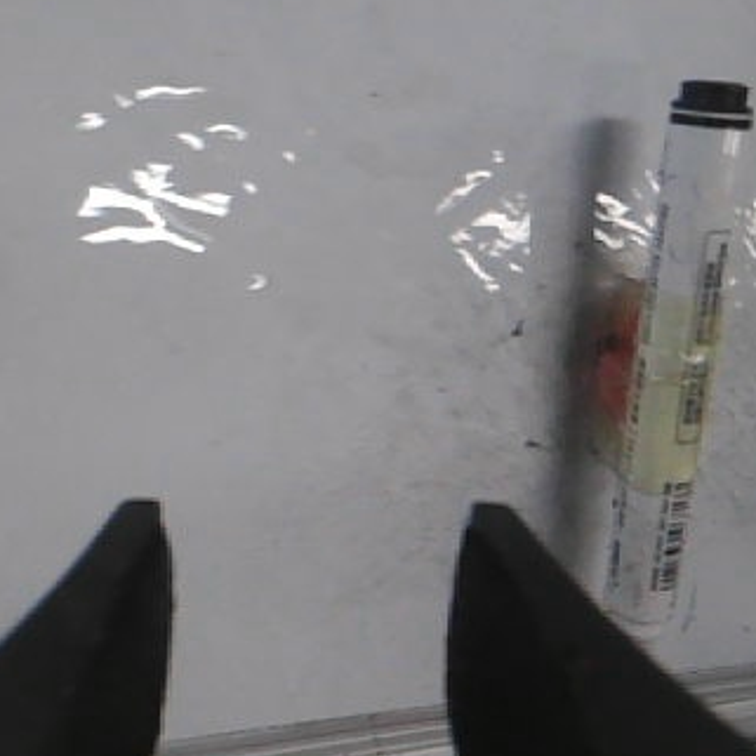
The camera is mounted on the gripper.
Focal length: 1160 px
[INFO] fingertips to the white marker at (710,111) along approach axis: 12.6 centimeters
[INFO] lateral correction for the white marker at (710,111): right
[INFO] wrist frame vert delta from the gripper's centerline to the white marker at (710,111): 1.8 centimeters up
